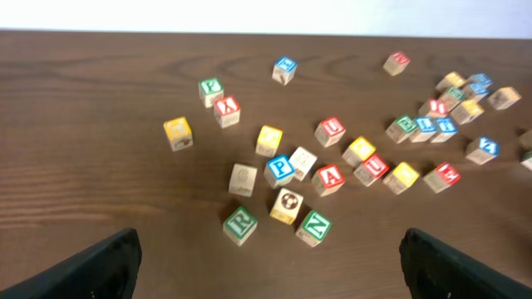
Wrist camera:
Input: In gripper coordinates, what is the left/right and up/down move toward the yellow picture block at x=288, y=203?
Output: Right by 2 centimeters / down by 13 centimeters.
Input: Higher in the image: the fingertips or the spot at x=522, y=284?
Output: The fingertips.
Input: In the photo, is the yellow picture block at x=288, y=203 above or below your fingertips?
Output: Above.
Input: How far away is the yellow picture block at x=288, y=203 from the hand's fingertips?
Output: Approximately 24 centimeters.
